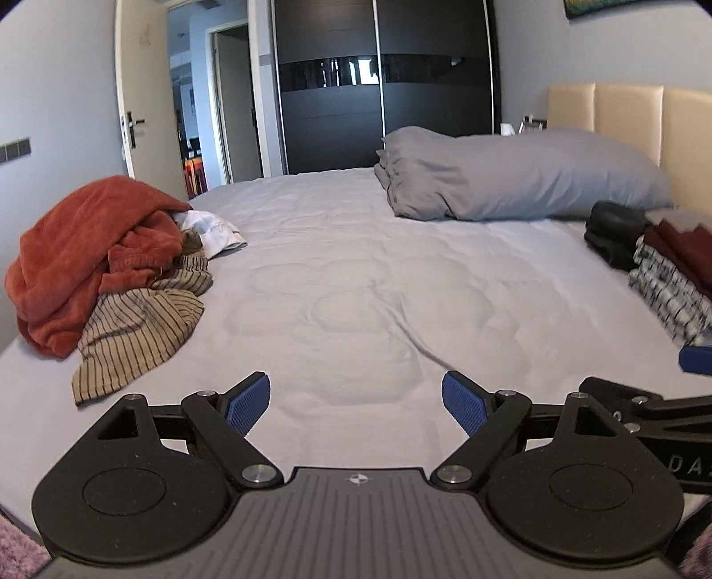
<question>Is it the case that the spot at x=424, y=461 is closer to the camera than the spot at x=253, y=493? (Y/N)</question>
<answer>N.</answer>
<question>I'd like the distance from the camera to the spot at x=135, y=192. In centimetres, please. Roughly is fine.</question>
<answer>53 centimetres.</answer>
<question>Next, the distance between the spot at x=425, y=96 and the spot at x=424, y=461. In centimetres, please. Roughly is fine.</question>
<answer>267 centimetres.</answer>
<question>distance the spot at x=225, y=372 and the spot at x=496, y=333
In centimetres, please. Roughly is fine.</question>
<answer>33 centimetres.</answer>
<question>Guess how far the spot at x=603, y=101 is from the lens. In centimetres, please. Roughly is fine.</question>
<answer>101 centimetres.</answer>
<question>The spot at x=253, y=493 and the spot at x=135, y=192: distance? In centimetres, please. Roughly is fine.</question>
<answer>68 centimetres.</answer>
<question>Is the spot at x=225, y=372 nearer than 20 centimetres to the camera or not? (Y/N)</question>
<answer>N.</answer>
